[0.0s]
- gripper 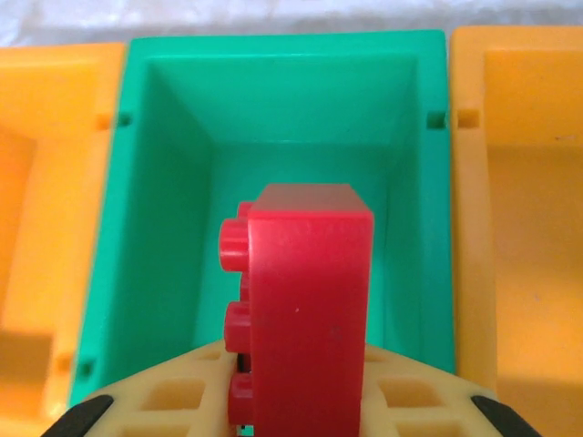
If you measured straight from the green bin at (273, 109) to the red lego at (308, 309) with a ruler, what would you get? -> 14.1 cm
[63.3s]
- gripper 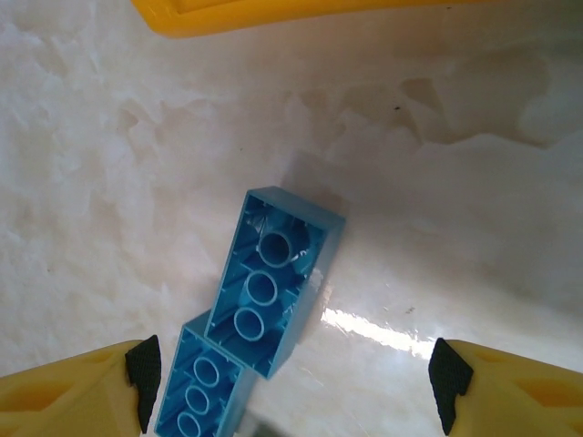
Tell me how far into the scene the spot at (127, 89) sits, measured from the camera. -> 16.9 cm
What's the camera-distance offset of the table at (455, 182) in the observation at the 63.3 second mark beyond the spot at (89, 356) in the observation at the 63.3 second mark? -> 3.5 cm
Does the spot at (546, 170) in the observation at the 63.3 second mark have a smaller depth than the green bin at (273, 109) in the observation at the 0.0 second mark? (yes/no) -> Yes
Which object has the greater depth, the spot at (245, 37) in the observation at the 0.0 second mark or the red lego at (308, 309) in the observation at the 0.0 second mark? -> The spot at (245, 37) in the observation at the 0.0 second mark
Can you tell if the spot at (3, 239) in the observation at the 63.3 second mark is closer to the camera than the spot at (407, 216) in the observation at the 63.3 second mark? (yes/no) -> No
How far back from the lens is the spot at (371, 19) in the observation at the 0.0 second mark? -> 21.5 cm
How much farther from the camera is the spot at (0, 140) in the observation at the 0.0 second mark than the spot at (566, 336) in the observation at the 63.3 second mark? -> 10.7 cm
